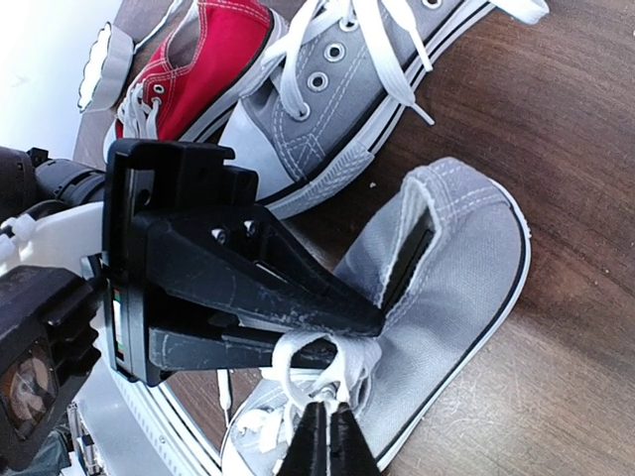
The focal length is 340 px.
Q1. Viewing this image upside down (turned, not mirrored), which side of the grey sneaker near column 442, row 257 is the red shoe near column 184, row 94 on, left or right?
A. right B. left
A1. A.

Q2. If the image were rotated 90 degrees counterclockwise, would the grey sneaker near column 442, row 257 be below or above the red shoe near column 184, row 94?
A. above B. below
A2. A.

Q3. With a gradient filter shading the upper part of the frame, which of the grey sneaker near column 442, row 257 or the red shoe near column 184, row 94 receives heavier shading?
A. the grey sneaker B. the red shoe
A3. B.

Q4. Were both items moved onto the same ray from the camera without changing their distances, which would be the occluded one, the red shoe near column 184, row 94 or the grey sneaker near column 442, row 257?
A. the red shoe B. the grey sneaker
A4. A.

